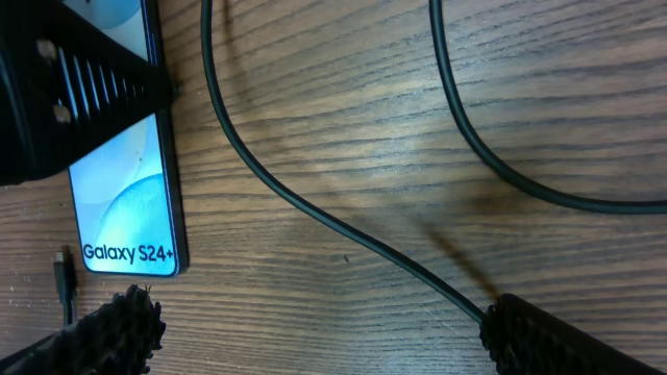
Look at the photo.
lateral move to align with the phone @ (123, 177) (millimeters): left: 115
remaining stroke from the gripper tips to the phone @ (123, 177) (millimeters): 98
